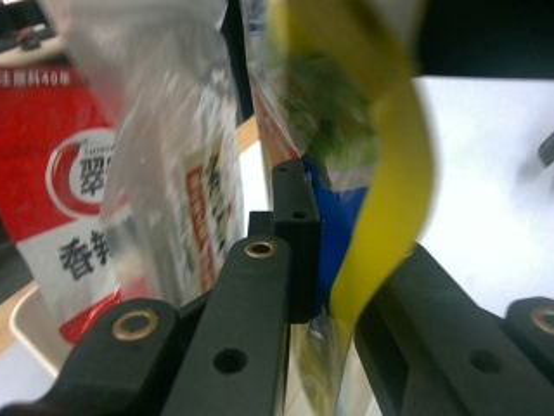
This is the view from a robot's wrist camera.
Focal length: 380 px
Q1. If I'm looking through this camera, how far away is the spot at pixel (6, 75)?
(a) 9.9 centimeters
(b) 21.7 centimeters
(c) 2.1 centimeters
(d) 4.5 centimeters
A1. b

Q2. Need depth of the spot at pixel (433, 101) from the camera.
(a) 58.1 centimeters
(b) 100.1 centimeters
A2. a

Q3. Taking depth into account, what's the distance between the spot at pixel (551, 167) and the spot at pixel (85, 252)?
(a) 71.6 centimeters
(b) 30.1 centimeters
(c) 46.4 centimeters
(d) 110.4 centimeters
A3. c

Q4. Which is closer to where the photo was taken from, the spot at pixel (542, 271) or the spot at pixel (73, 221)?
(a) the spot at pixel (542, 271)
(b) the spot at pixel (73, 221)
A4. b

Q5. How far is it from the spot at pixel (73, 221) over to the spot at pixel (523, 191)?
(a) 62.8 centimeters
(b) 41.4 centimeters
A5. b

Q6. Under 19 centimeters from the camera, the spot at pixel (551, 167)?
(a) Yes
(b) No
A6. b

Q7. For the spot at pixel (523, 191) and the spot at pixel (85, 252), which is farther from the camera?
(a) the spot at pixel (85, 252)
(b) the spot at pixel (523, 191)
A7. b

